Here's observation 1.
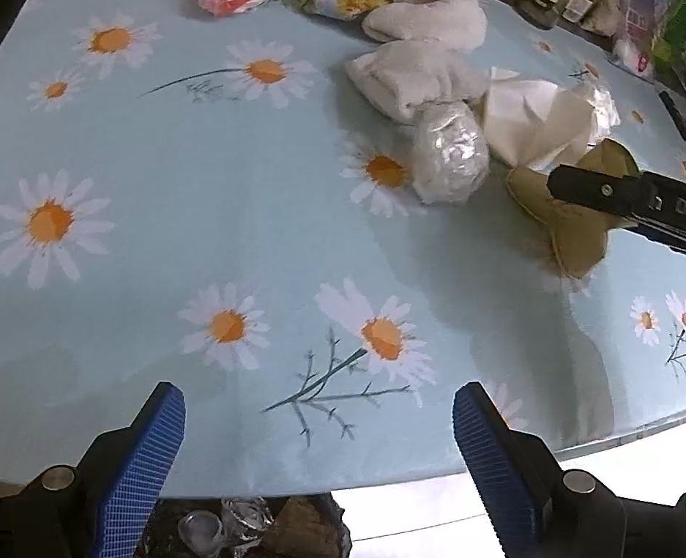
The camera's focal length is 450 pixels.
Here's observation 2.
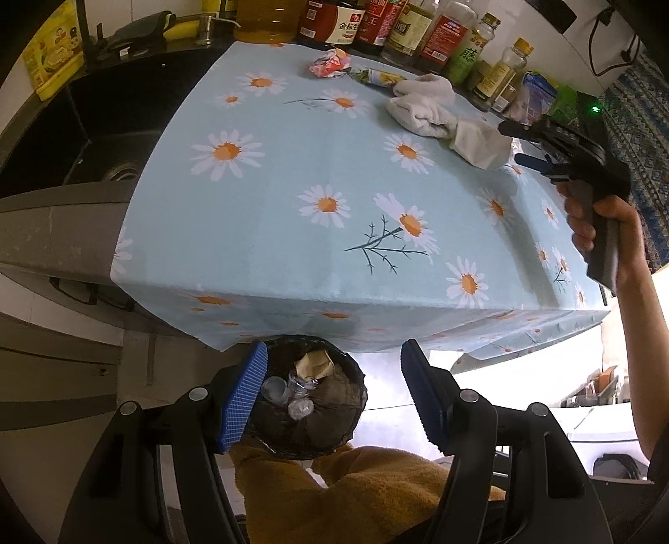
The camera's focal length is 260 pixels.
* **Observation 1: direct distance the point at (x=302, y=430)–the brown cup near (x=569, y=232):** 19.1 centimeters
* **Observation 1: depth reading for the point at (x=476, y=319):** 24.0 centimeters
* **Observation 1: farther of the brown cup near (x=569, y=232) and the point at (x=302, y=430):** The brown cup near (x=569, y=232)
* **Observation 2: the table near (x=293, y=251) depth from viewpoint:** 17.8 centimeters
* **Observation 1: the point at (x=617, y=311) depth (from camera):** 28.4 centimeters
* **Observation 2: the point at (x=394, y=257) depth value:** 19.9 centimeters
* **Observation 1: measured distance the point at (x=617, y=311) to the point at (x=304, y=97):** 26.0 centimeters
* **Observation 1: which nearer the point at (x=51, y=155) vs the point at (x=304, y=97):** The point at (x=51, y=155)
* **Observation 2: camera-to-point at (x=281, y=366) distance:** 51.8 centimeters
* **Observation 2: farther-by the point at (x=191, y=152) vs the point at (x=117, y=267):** 4.3 centimeters
